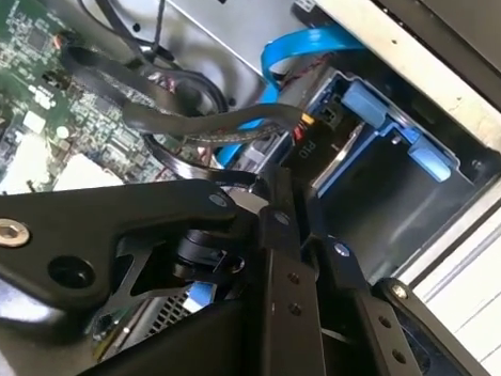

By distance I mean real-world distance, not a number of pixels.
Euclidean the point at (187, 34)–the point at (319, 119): 17 cm
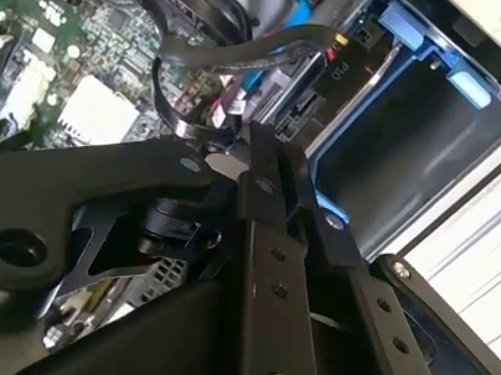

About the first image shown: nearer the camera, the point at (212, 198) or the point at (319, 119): The point at (212, 198)
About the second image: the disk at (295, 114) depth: 19 cm
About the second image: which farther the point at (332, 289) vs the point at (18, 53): The point at (18, 53)
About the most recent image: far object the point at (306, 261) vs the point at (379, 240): The point at (379, 240)
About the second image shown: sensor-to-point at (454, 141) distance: 20 cm
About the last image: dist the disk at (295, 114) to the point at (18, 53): 24 cm
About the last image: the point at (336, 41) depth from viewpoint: 17 cm
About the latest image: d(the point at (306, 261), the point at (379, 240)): 9 cm
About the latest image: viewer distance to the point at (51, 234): 8 cm
